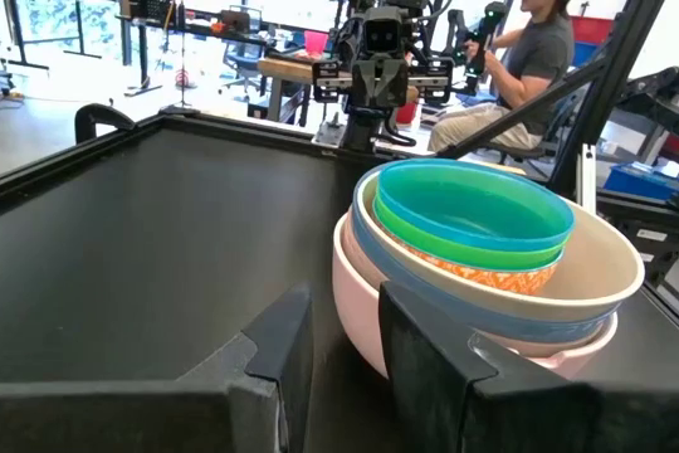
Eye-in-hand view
Does the TCP fall short of the blue bowl at (470,203) after 8.3 cm along its heading? Write 1 for yes and 0 for no.
1
Q: how far are the fingertips from the green bowl at (496,259)?
About 12.8 cm.
Fingertips to the pink bowl at (356,295), what's the distance?
About 12.9 cm.
How far is the blue bowl at (470,203) displaced sideways from the gripper fingers?
10.9 cm right.
